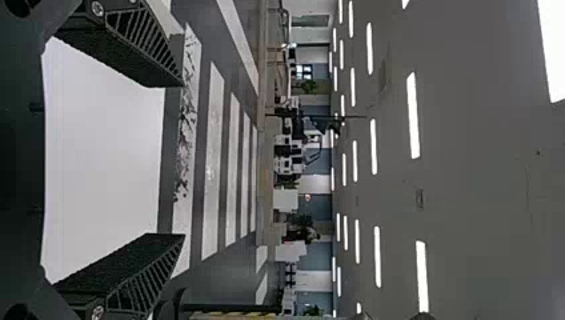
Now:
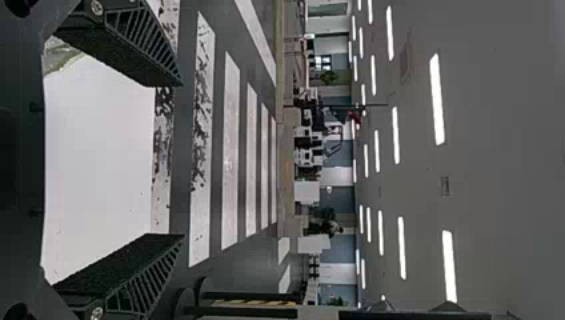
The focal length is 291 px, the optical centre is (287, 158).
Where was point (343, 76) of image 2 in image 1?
[323, 86]
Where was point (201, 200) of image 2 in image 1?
[184, 210]
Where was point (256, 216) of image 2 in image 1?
[236, 225]
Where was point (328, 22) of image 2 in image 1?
[310, 32]
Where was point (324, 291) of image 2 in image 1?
[300, 299]
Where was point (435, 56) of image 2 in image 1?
[411, 75]
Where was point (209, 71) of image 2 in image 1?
[195, 81]
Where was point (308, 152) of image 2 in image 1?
[288, 160]
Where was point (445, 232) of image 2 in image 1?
[419, 243]
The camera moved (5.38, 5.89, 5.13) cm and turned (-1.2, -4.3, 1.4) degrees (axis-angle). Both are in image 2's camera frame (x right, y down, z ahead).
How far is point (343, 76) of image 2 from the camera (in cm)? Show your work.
Match in image 1: (323, 86)
Lens distortion: small
With the camera's turn undone = (323, 86) rotated by (1.2, 4.3, -1.4) degrees = (344, 77)
Parallax in x = 344 - 343 = 1 px, too small to triangulate
Depth by eye: about 1403.7 cm
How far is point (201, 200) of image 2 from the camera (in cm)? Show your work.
Match in image 1: (184, 210)
Lens distortion: small
With the camera's turn undone = (184, 210) rotated by (1.2, 4.3, -1.4) degrees = (209, 205)
Parallax in x = 209 - 201 = 8 px, too small to triangulate
Depth by eye: about 263.2 cm
